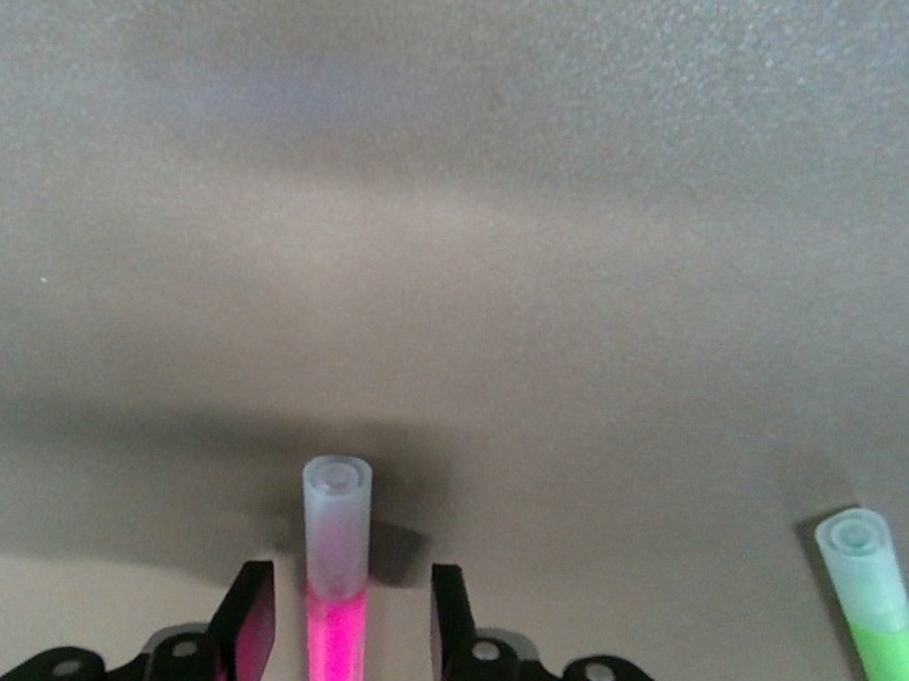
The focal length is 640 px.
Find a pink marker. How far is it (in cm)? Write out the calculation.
Position in the image: (334, 640)
Opposite edges: (307, 613), (366, 613)
Size in pixels = 366 - 307 = 59 px
True size ~ 1.5 cm
Distance from the camera = focal length * true size / size in pixels = 640 * 1.5 / 59 = 16.3 cm
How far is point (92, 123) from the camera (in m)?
0.105
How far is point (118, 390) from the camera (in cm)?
13.4
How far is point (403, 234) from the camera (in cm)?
11.6
